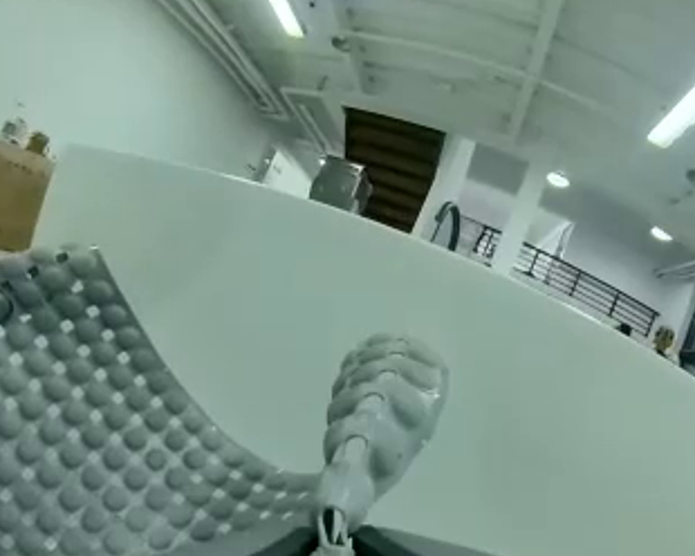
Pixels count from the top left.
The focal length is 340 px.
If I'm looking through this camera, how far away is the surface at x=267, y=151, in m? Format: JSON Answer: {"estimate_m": 4.731}
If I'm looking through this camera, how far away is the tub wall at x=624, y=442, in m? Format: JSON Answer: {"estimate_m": 0.276}
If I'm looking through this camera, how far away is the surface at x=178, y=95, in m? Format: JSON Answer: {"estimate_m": 3.184}
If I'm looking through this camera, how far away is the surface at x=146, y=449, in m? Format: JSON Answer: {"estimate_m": 0.195}
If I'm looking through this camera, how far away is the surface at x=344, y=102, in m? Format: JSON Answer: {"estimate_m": 3.587}
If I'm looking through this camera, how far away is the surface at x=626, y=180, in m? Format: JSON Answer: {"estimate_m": 2.702}
